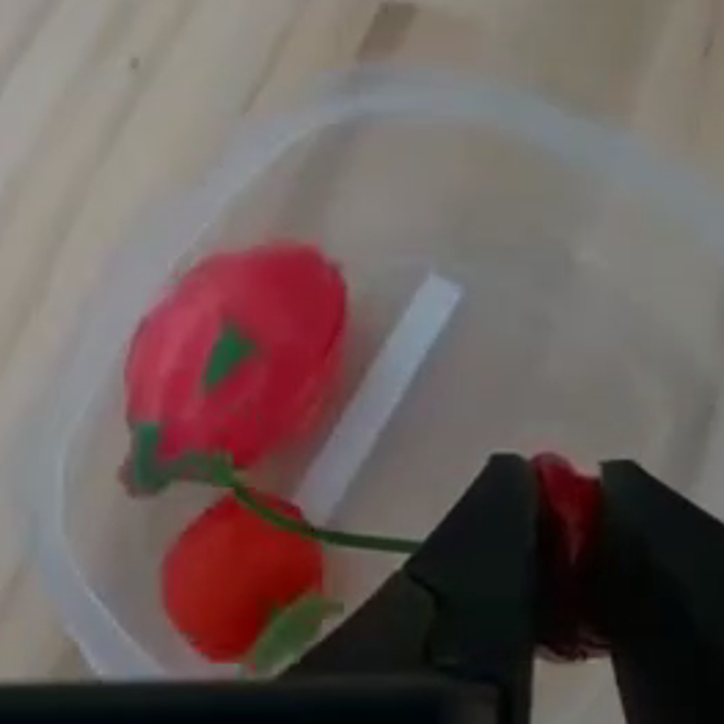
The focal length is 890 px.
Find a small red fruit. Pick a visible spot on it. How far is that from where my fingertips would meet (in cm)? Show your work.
Where the fingertips would meet: pixel (565, 507), depth ≈ 11.0 cm
Small red fruit: pixel (240, 565), depth ≈ 20.9 cm
Ahead = object depth - fingertip depth = 20.9 - 11.0 = 9.9 cm
Right of the fingertips ≈ -6.7 cm
Down from the fingertips ≈ 3.1 cm
Straight-line distance = sqrt(ahead^2 + right^2 + down^2) = sqrt(9.9^2 + (-6.7)^2 + 3.1^2) = 12.3 cm
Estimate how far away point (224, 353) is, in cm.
21.2
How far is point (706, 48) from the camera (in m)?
0.288
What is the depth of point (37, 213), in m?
0.291
